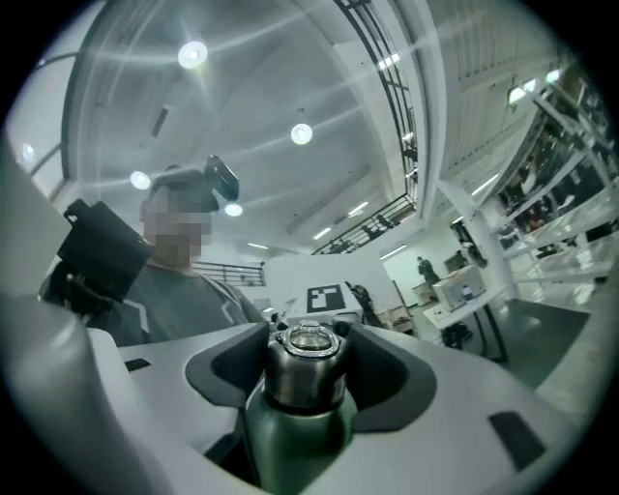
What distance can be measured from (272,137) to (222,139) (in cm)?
118.7

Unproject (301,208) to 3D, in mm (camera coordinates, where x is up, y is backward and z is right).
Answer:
(1866, -5903, -377)

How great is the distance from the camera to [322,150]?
3837 mm

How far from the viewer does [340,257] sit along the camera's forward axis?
154.92 inches

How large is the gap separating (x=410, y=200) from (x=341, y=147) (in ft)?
9.855

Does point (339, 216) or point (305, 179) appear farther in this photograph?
point (339, 216)

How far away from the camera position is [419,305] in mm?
4411

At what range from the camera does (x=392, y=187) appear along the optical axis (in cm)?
619.7

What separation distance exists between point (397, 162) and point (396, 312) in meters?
5.593

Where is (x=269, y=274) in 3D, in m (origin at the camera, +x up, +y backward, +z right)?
(-0.726, -4.974, -1.430)

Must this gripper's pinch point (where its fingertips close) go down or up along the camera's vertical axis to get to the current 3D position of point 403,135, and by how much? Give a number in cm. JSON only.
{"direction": "up", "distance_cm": 253.4}

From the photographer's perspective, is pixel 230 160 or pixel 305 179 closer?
pixel 230 160

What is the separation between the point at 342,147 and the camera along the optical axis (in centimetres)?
389.9

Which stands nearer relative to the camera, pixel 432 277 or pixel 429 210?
pixel 429 210

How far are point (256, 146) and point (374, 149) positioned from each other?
379.0 centimetres

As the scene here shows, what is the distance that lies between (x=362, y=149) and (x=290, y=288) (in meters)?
5.085

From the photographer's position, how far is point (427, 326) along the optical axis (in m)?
2.488

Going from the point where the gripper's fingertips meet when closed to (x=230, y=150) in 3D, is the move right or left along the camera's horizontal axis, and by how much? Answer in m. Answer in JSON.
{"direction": "left", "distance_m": 1.949}

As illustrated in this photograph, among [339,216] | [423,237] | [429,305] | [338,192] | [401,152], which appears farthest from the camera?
[339,216]

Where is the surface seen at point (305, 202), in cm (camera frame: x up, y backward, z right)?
(203.7, -567.3, -20.9)

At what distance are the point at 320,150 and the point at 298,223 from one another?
3502 mm

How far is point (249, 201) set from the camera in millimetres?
4623

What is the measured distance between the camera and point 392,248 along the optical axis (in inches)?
194.70

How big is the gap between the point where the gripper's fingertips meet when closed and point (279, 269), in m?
4.868

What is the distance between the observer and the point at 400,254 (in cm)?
507.2

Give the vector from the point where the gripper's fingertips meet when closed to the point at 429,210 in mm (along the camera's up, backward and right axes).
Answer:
(1169, -2982, 3098)

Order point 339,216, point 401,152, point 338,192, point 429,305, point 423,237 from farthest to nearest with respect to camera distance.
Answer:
point 339,216 > point 338,192 > point 423,237 > point 429,305 > point 401,152
